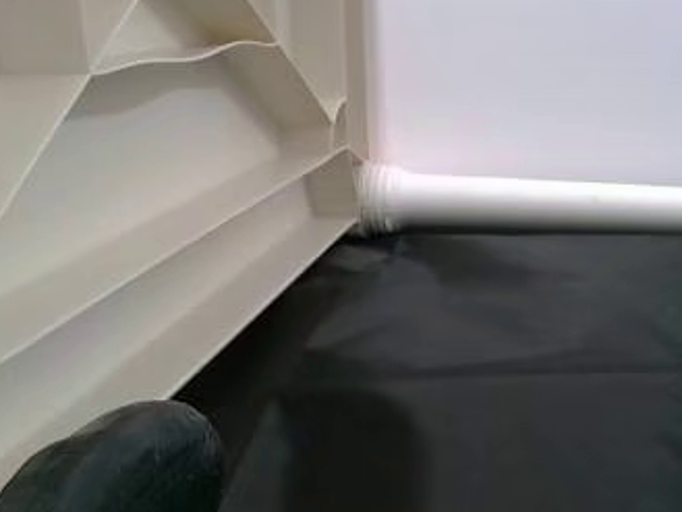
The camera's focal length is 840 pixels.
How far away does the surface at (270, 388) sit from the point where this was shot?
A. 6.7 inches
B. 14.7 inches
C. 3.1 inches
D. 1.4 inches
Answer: B
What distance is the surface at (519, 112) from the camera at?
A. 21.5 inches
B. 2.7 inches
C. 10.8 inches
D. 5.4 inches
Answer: A
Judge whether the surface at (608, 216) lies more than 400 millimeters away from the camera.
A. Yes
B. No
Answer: A
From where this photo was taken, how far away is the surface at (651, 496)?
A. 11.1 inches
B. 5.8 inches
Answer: A
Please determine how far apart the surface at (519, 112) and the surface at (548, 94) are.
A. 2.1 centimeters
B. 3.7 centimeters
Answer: A
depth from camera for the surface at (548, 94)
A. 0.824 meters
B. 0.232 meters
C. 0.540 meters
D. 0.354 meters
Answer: C
